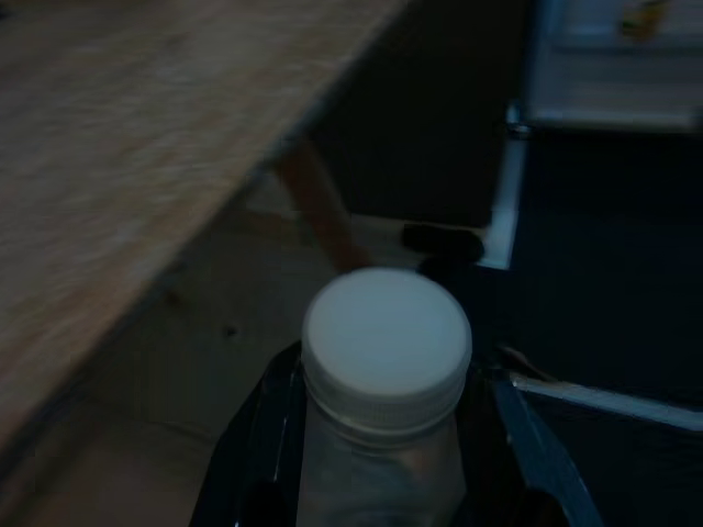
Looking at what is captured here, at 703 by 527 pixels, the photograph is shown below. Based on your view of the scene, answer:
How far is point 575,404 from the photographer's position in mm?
917

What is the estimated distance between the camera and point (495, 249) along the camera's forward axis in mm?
1150

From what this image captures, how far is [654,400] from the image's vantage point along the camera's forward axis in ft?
3.002

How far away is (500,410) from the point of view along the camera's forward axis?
3.00 inches

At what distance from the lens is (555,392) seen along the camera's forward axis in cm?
93.1
